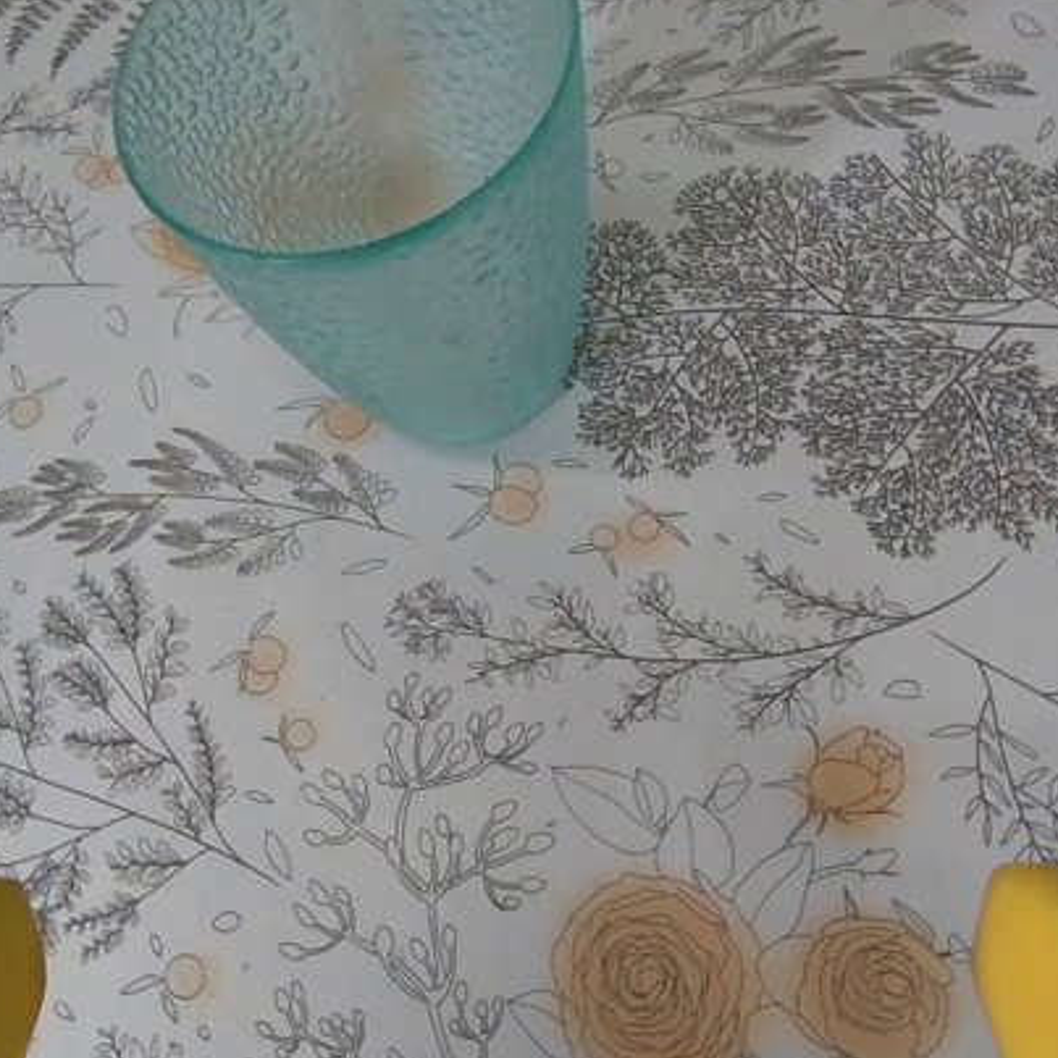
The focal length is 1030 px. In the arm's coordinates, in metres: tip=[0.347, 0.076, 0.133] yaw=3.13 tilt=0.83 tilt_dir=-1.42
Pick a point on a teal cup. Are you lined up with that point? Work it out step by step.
Teal cup: pixel (371, 153)
Where the gripper would land if lowered vertically: (613, 929)
Error right in the image ~ -0.039 m
Error up in the image ~ 0.159 m
Image right, in the arm's axes = (cos(yaw), sin(yaw)) = (cos(3.13), sin(3.13)) = (-1.000, 0.012)
Image up, in the arm's axes = (-sin(yaw), cos(yaw)) = (-0.012, -1.000)
Move = error right * image right + error up * image up = -0.039 * (-1.000, 0.012) + 0.159 * (-0.012, -1.000) = (0.037, -0.159) m
New position = tip + move = (0.347, 0.076) + (0.037, -0.159) = (0.384, -0.083) m
Length of the move = sqrt(0.037**2 + (-0.159)**2) = 0.163 m
Lined up (within 0.02 m)? 0.163 >= 0.02, so no
